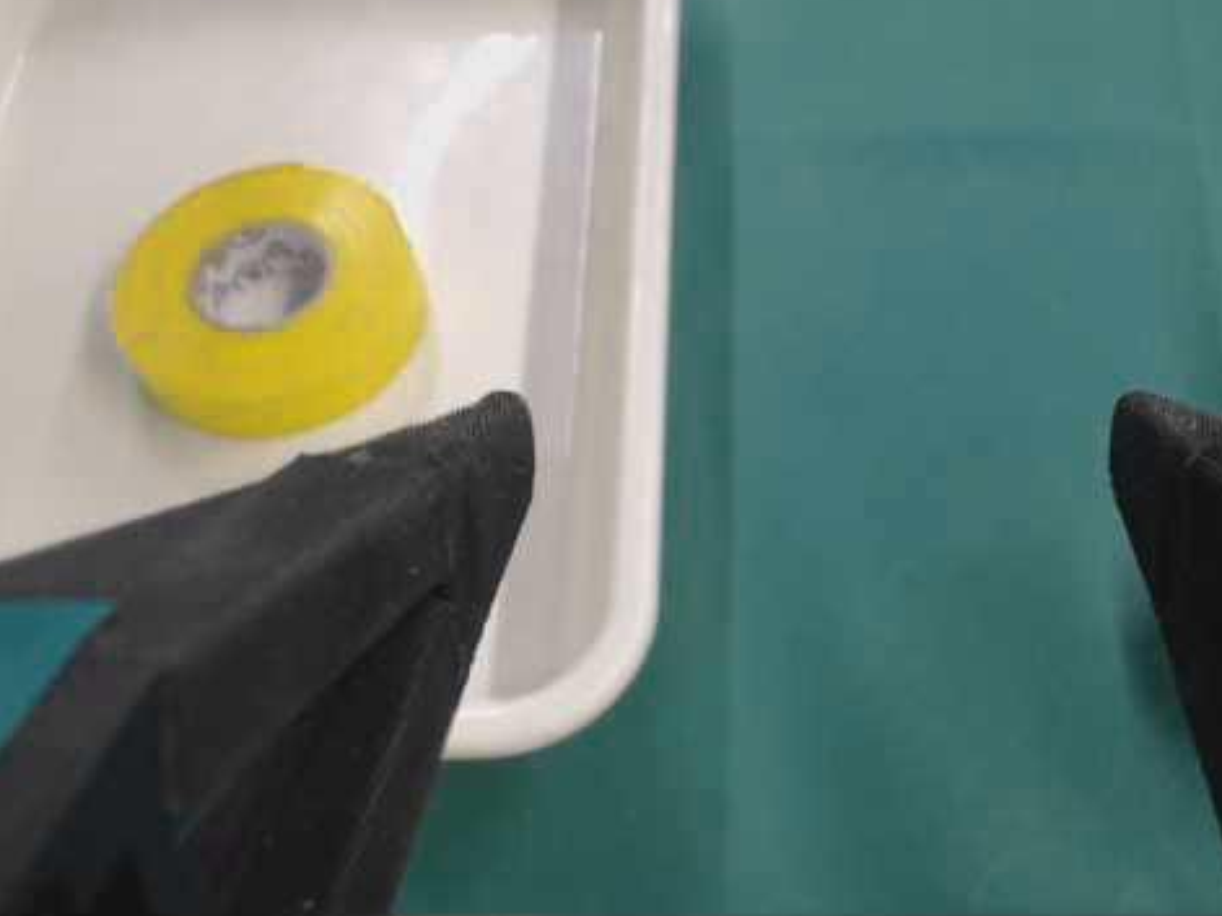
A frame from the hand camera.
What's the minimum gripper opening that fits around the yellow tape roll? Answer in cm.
Around 7.2cm, I'd say.
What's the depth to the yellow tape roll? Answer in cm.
About 42.5cm.
